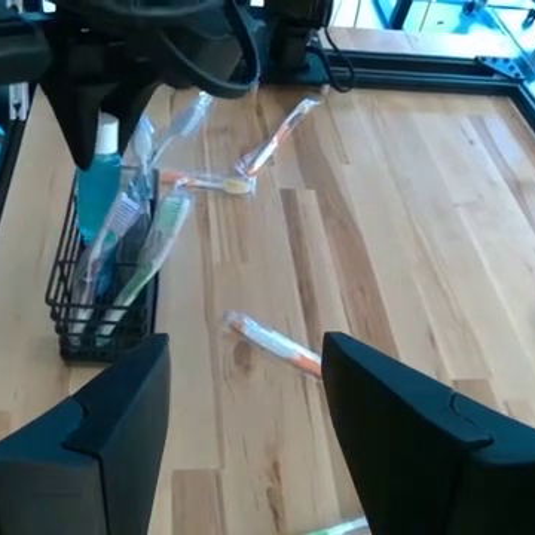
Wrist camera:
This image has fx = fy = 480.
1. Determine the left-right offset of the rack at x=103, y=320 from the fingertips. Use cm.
left: 10 centimetres
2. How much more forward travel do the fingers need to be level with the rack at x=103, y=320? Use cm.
roughly 25 centimetres
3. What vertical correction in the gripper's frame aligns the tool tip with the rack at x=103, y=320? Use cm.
down: 12 centimetres
